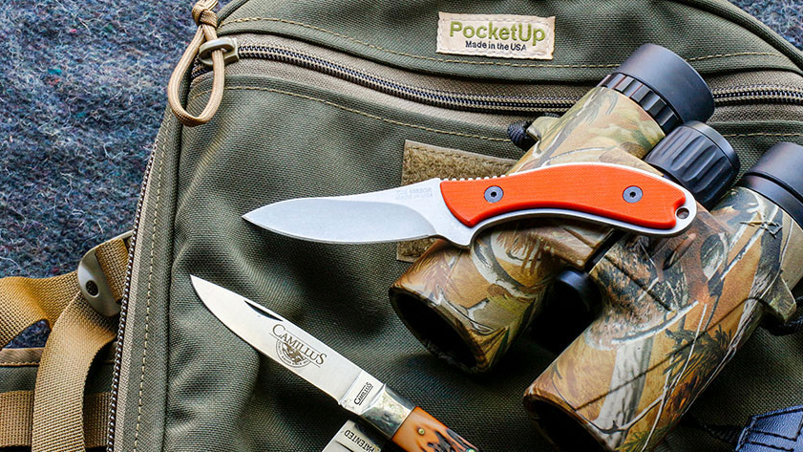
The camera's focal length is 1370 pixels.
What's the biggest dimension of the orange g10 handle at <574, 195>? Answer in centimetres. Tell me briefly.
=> close to 8.9 cm
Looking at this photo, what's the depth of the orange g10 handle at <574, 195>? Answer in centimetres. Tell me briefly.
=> About 48.5 cm from the camera.
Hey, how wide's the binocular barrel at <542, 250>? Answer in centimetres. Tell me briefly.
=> 4.4 cm
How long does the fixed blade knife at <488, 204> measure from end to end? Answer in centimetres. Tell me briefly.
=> Roughly 15.8 cm.
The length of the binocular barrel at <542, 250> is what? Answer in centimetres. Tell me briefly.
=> 13.9 cm, roughly.
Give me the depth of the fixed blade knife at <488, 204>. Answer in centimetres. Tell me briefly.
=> I'd say 49.2 cm.
